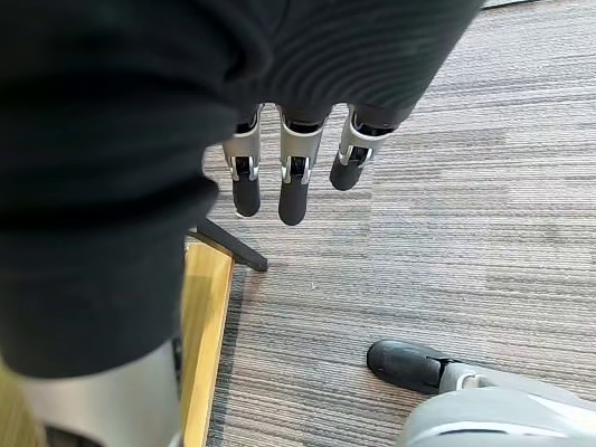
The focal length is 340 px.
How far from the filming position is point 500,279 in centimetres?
52.7

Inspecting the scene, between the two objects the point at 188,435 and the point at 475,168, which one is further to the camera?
the point at 475,168

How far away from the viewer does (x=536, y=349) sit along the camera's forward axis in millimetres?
494

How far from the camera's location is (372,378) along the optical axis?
53.1 cm

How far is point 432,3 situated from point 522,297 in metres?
0.57

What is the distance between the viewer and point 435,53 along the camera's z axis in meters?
0.07

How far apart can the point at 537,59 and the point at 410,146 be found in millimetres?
251

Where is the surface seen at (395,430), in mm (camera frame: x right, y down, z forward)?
(140, 302, 505)

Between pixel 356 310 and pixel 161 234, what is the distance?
54.5 centimetres

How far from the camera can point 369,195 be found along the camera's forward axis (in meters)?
0.61

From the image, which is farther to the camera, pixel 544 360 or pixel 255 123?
pixel 544 360

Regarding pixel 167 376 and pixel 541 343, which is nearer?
pixel 167 376

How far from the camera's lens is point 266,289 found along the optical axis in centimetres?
61.2

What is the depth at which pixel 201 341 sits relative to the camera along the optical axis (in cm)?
50.6

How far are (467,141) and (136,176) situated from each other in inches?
25.42

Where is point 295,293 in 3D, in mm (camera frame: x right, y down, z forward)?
(-5, 122, 596)

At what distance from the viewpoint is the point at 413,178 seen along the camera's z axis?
0.60 metres
